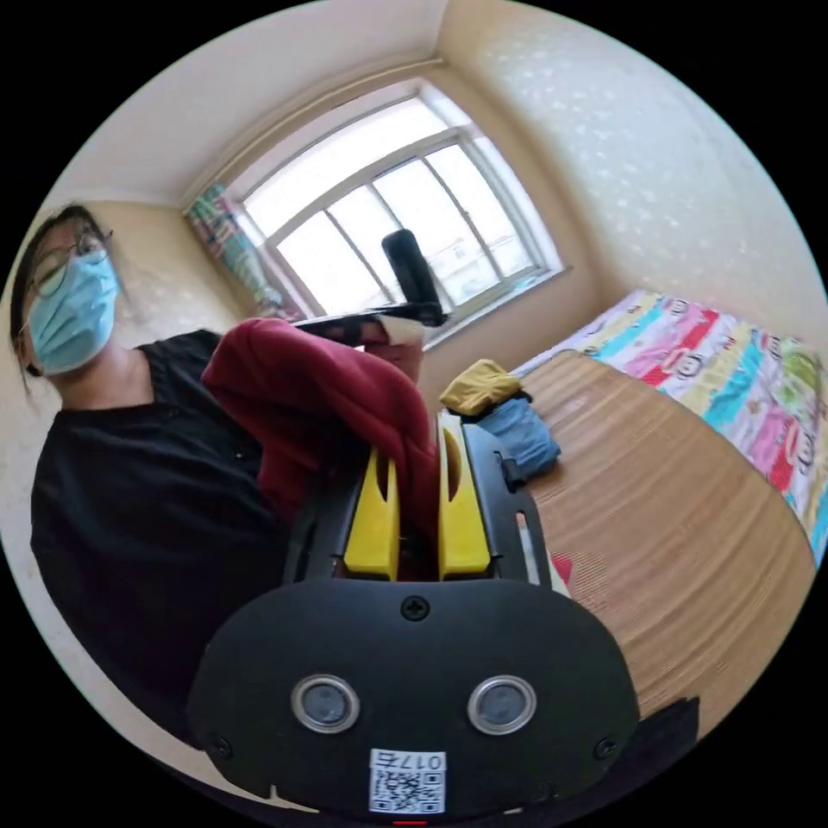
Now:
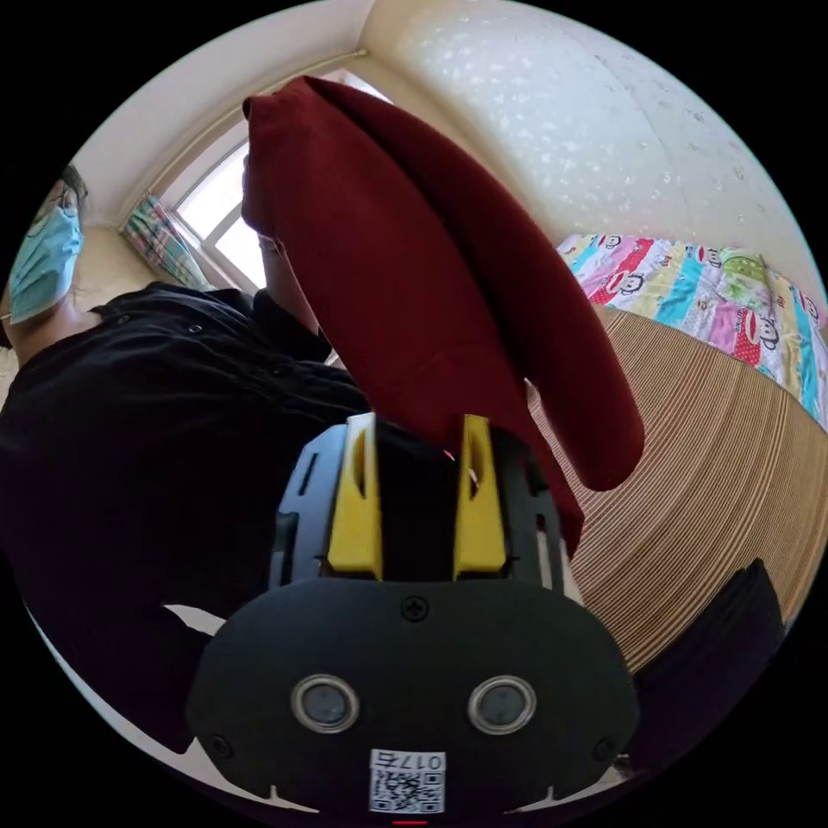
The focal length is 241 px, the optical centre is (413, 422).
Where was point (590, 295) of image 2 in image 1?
[644, 372]
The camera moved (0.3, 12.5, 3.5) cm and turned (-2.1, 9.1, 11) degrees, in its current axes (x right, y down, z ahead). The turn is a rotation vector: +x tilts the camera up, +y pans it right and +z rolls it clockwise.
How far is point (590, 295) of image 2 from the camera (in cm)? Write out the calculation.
In image 1: (644, 372)
Lens distortion: too large to triangulate
Estimated depth ≈ 69.1 cm
